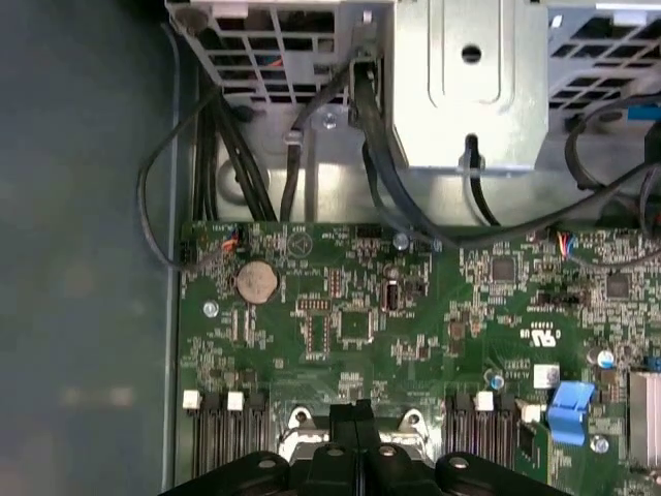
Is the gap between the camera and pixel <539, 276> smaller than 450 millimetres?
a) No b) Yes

b

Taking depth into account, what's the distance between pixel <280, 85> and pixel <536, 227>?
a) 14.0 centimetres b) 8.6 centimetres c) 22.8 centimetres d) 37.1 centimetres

a

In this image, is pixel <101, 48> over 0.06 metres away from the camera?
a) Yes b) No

a

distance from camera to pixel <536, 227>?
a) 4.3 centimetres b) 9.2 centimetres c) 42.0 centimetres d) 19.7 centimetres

d

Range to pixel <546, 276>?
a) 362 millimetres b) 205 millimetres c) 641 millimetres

b

